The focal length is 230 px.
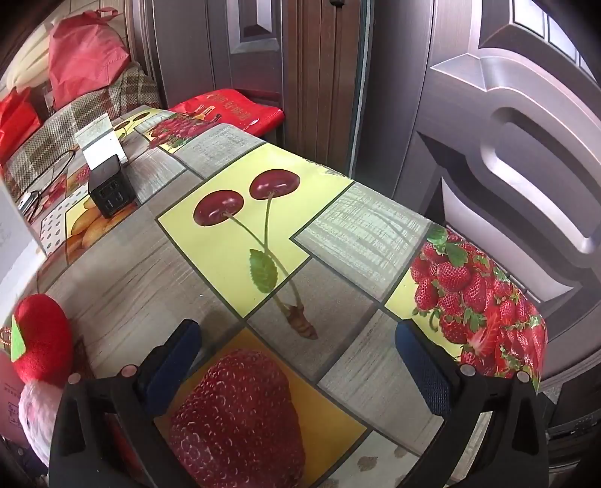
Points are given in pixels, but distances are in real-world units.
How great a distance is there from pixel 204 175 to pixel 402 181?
35.7 centimetres

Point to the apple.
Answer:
(41, 349)

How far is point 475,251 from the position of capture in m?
0.124

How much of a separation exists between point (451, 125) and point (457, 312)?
31.1 centimetres

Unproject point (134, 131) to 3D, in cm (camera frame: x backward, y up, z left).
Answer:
(-28.8, 21.6, 28.8)

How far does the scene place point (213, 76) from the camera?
550 millimetres

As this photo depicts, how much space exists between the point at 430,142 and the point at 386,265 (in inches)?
12.20

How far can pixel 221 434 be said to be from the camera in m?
0.078

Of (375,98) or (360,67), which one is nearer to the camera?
(360,67)

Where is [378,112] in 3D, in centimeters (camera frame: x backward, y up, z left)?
(-33.0, 24.5, -14.0)

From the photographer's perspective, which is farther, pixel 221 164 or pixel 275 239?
pixel 221 164

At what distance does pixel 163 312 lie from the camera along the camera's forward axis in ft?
0.378

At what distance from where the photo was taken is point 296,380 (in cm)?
9.6

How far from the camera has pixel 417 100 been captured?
0.267 metres

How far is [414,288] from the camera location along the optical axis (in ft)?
0.378

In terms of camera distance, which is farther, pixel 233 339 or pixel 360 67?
pixel 360 67

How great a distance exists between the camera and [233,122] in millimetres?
489

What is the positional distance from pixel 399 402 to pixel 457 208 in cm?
39.2
